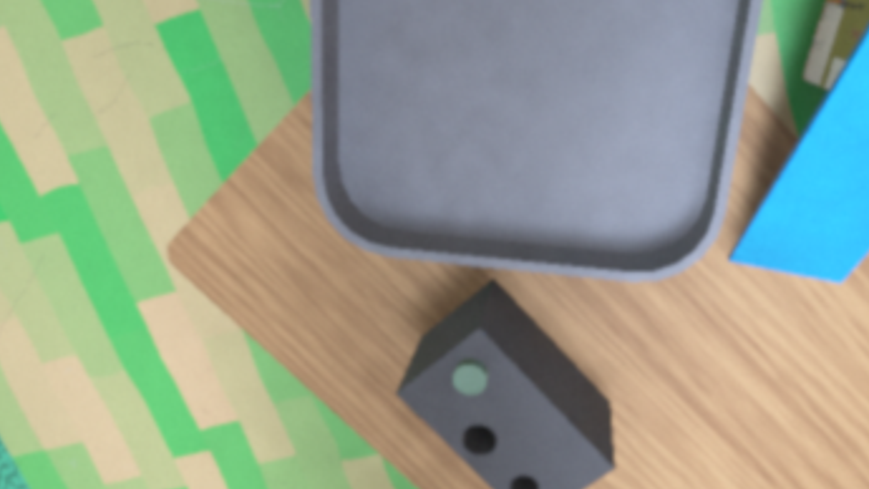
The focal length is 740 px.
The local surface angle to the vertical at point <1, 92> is 90°.
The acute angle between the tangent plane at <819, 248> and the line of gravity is 55°.
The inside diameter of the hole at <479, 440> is 1.9 cm.
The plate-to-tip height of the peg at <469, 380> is 0.7 cm.
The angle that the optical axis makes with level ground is 67°.
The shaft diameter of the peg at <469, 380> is 1.7 cm.
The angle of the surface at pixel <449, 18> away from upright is 90°.
